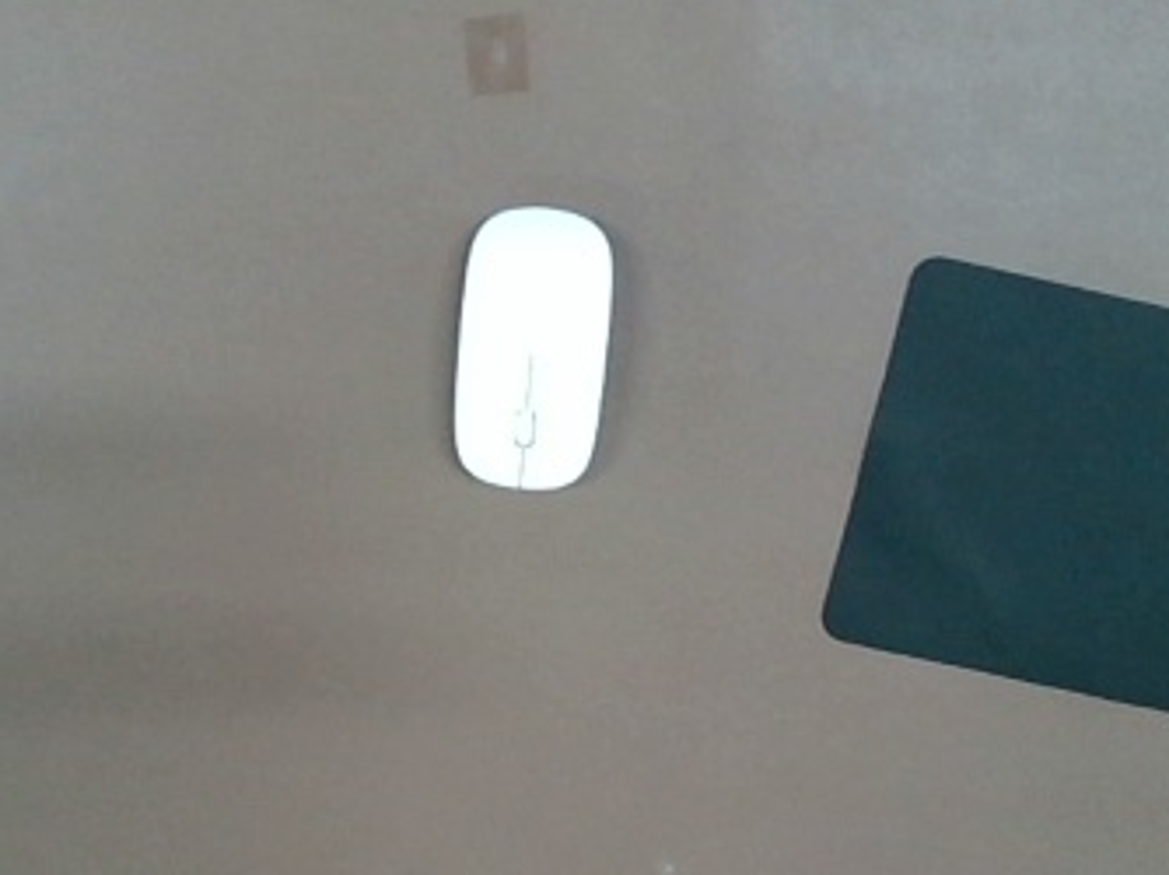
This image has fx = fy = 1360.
Measure the width of the mouse near (537, 278) from the image. No need to be exact. Say it as you would aloud.
=> Six centimetres.
What's the physical length of the mouse near (537, 278)? No need to be exact. Say it as you would aloud.
=> Eleven centimetres.
i need the depth for the mouse near (537, 278)
No need to be exact. Say it as you would aloud.
=> Fifty-four centimetres.
